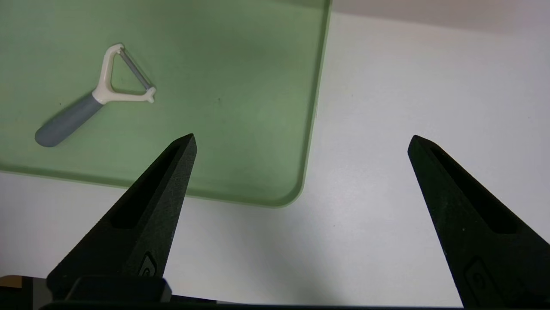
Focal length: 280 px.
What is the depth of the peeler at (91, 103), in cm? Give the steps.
Actual size ≈ 13.8 cm
Edges: (38, 144), (138, 69)
Size in pixels = √((138 − 38)² + (144 − 69)²) = 125 px
Distance = focal length × actual size ÷ size in pixels = 280 × 13.8 ÷ 125 = 30.9 cm
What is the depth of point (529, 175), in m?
0.335
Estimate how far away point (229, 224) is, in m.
0.346
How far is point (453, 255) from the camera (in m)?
0.085
